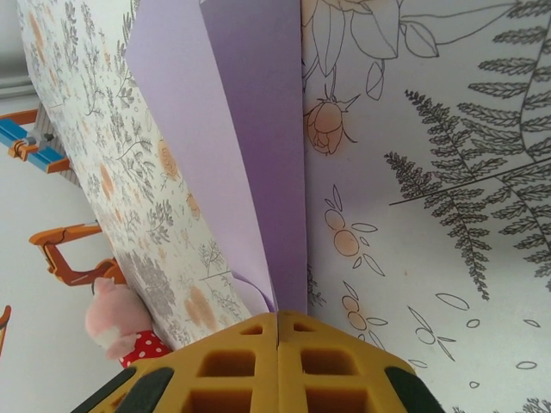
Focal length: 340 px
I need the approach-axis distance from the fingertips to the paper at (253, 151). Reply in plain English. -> Along the gripper's pointing direction, the paper at (253, 151) lies ahead of the fingertips by 48 millimeters.
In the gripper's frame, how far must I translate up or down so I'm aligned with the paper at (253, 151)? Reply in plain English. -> The up/down offset of the paper at (253, 151) from the tool axis, in the gripper's own frame, is 36 millimeters up.
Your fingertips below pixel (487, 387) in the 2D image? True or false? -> False.
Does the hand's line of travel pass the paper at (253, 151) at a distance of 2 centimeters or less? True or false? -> false
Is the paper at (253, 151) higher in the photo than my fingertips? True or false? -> True.
